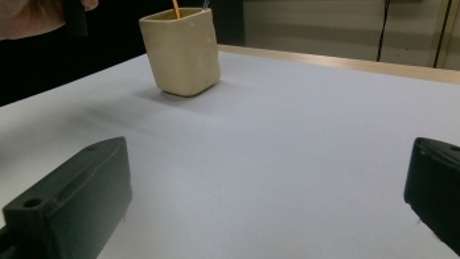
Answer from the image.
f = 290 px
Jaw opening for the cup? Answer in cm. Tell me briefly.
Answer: 10 centimetres
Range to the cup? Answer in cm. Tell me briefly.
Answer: 38 centimetres, roughly.
